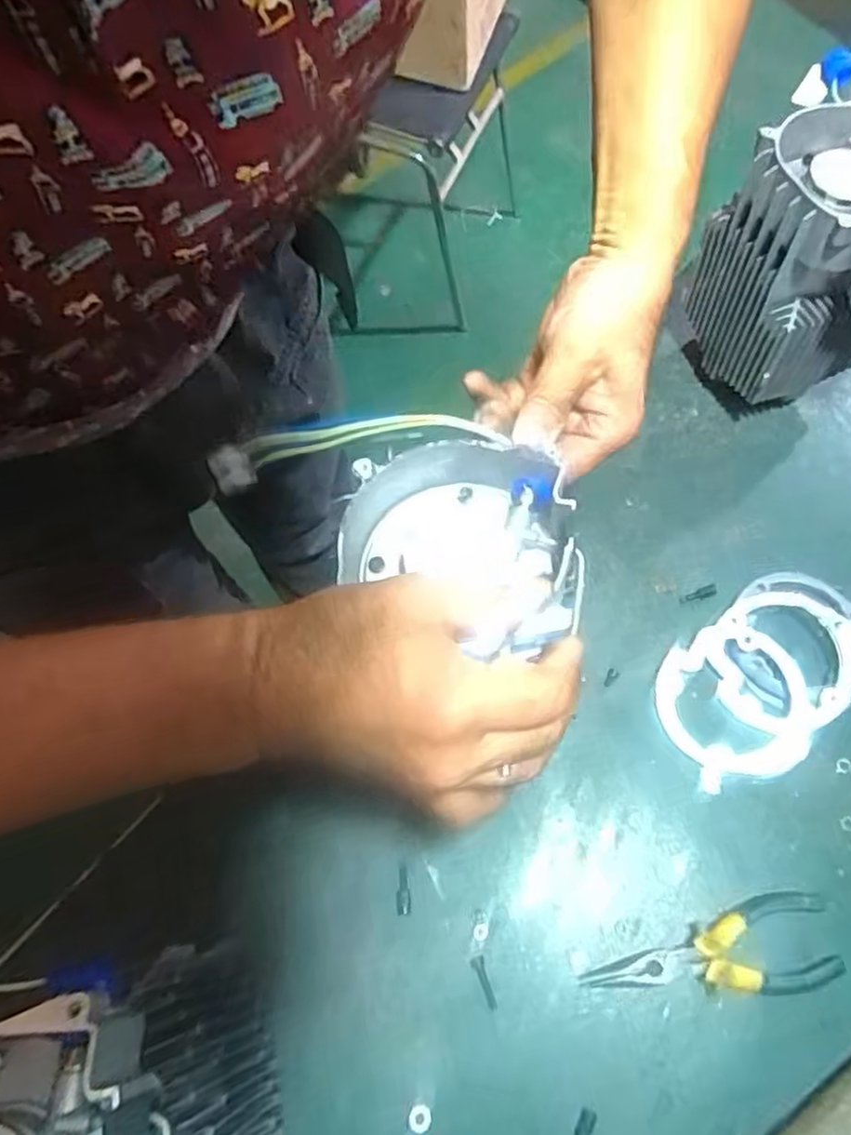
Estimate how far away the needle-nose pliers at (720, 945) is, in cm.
44.0
